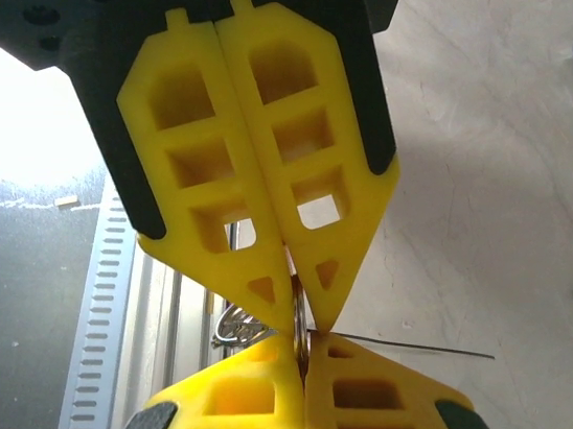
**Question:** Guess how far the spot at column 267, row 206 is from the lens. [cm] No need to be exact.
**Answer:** 8 centimetres

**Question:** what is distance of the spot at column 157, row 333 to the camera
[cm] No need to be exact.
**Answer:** 37 centimetres

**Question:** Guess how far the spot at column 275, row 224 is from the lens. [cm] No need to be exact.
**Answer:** 8 centimetres

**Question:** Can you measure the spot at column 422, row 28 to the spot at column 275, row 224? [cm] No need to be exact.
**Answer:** 54 centimetres

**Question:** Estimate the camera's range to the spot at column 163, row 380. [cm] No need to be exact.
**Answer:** 36 centimetres

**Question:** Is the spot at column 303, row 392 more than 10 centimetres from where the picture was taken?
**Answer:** nope

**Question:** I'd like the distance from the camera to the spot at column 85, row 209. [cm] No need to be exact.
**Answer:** 41 centimetres

